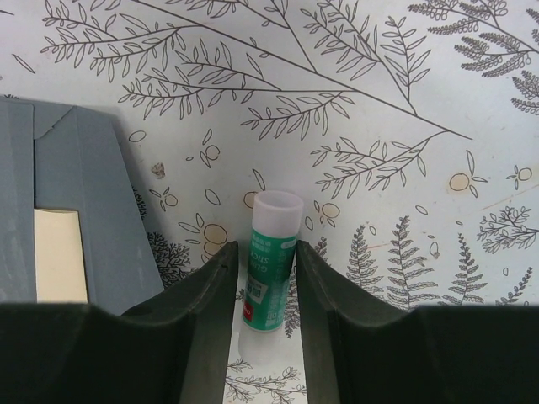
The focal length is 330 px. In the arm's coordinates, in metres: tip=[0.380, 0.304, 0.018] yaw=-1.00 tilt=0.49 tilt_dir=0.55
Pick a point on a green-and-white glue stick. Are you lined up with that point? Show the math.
Green-and-white glue stick: at (271, 261)
Spot straight below the gripper: (266, 248)
Gap right in the picture ≈ 0.002 m
Gap up in the picture ≈ 0.000 m
Picture right, in the arm's axes = (cos(yaw), sin(yaw)) = (cos(-1.00), sin(-1.00)) = (0.540, -0.841)
Picture up, in the arm's axes = (-sin(yaw), cos(yaw)) = (0.841, 0.540)
Move = gap right * picture right + gap up * picture up = 0.002 * (0.540, -0.841) + 0.000 * (0.841, 0.540) = (0.001, -0.002) m
Goal = tip + move = (0.380, 0.304) + (0.001, -0.002) = (0.381, 0.302) m
Length of the move = sqrt(0.001^2 + (-0.002)^2) = 0.002 m
Lined up (within 0.02 m)? 0.002 < 0.02, so yes
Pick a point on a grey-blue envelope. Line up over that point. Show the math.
Grey-blue envelope: at (84, 185)
Spot straight below the gripper: (266, 248)
Gap right in the picture ≈ -0.077 m
Gap up in the picture ≈ 0.029 m
Picture right, in the arm's axes = (cos(yaw), sin(yaw)) = (cos(-1.00), sin(-1.00)) = (0.540, -0.841)
Picture up, in the arm's axes = (-sin(yaw), cos(yaw)) = (0.841, 0.540)
Move = gap right * picture right + gap up * picture up = -0.077 * (0.540, -0.841) + 0.029 * (0.841, 0.540) = (-0.017, 0.080) m
Goal = tip + move = (0.380, 0.304) + (-0.017, 0.080) = (0.363, 0.384) m
Length of the move = sqrt((-0.017)^2 + 0.080^2) = 0.082 m
Already lined up (within 0.02 m)? 0.082 >= 0.02, so no
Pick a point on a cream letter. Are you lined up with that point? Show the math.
Cream letter: at (59, 252)
Spot straight below the gripper: (266, 248)
Gap right in the picture ≈ -0.096 m
Gap up in the picture ≈ -0.003 m
Picture right, in the arm's axes = (cos(yaw), sin(yaw)) = (cos(-1.00), sin(-1.00)) = (0.540, -0.841)
Picture up, in the arm's axes = (-sin(yaw), cos(yaw)) = (0.841, 0.540)
Move = gap right * picture right + gap up * picture up = -0.096 * (0.540, -0.841) + (-0.003) * (0.841, 0.540) = (-0.054, 0.079) m
Goal = tip + move = (0.380, 0.304) + (-0.054, 0.079) = (0.326, 0.383) m
Length of the move = sqrt((-0.054)^2 + 0.079^2) = 0.096 m
Lined up (within 0.02 m)? 0.096 >= 0.02, so no
